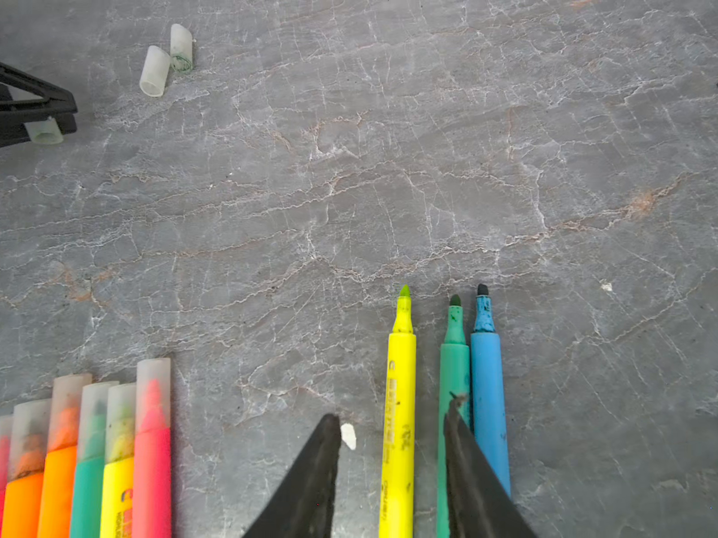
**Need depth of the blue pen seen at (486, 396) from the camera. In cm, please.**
~14.4 cm

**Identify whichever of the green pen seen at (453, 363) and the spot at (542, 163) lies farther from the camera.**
the spot at (542, 163)

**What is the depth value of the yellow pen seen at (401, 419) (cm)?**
~14.9 cm

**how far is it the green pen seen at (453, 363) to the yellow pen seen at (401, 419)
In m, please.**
~0.036 m

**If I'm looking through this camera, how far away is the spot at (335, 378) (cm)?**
~17.4 cm

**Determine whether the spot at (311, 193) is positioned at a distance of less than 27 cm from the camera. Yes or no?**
yes

